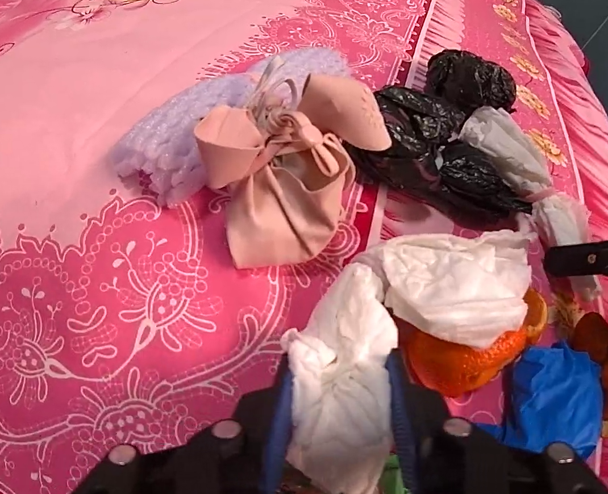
Prompt: Give me the range from the camera to the surface at 607,127.
A. 704 mm B. 334 mm
Response: B

Prompt: Along the viewing direction, how far away is the surface at 473,14?
A. 225 mm B. 390 mm C. 130 mm D. 675 mm
Response: B

Prompt: Say the depth of the surface at 219,296.
A. 138 mm B. 70 mm C. 272 mm
Response: A

Prompt: Compute the depth of the surface at 410,84 in camera coordinates.
A. 166 mm B. 581 mm C. 383 mm D. 252 mm
Response: D

Prompt: need distance the surface at 219,296 to the surface at 410,84
A. 331 mm B. 223 mm
Response: B

